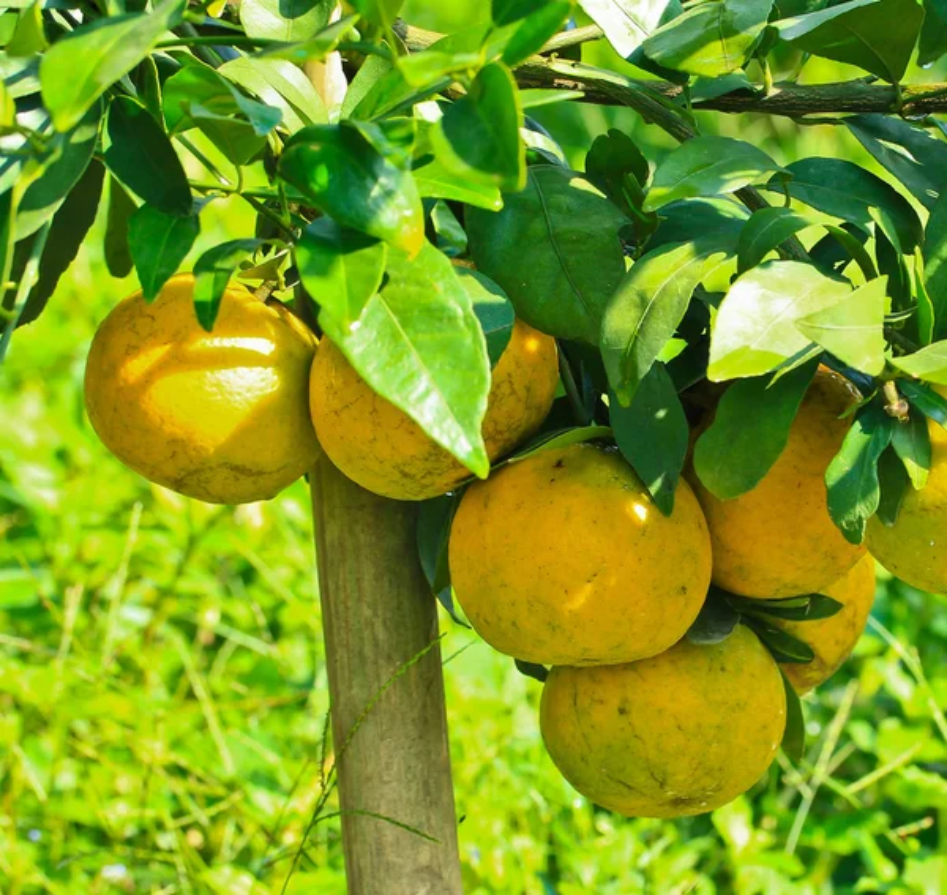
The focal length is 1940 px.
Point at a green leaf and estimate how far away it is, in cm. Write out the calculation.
Position in the image: (423, 352)
Edge pixels: (389, 254), (480, 475)
Span in the image = sqrt((480 - 389)^2 + (475 - 254)^2) = 239 px
True span: about 6.0 cm
Depth = focal length * true span / span in the image = 1940 * 6.0 / 239 = 48.7 cm
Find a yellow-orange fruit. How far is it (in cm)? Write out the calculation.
Position in the image: (576, 561)
Edge pixels: (450, 542), (709, 580)
Span in the image = sqrt((709 - 450)^2 + (580 - 542)^2) = 262 px
True span: about 7.9 cm
Depth = focal length * true span / span in the image = 1940 * 7.9 / 262 = 58.5 cm
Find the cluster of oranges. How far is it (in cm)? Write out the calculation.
Position in the image: (521, 534)
Edge pixels: (98, 332), (824, 679)
Span in the image = sqrt((824 - 98)^2 + (679 - 332)^2) = 805 px
True span: about 24.7 cm
Depth = focal length * true span / span in the image = 1940 * 24.7 / 805 = 59.5 cm
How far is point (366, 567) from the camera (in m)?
0.673
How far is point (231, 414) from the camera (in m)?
0.590
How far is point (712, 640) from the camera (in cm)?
62.5
